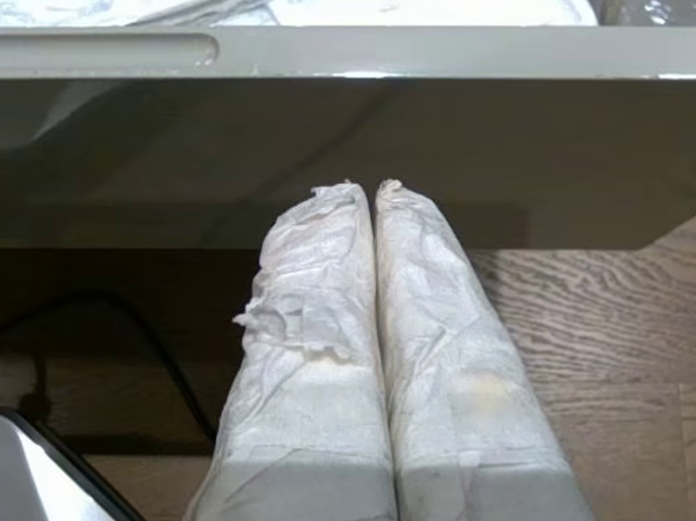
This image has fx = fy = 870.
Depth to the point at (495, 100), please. Around 291mm
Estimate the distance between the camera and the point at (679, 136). Around 321mm
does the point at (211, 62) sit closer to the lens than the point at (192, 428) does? Yes
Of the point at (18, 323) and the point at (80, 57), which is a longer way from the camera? The point at (18, 323)
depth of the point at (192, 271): Around 857mm
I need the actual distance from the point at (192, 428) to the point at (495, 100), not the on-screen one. Around 603mm
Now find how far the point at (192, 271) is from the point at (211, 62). Around 600mm
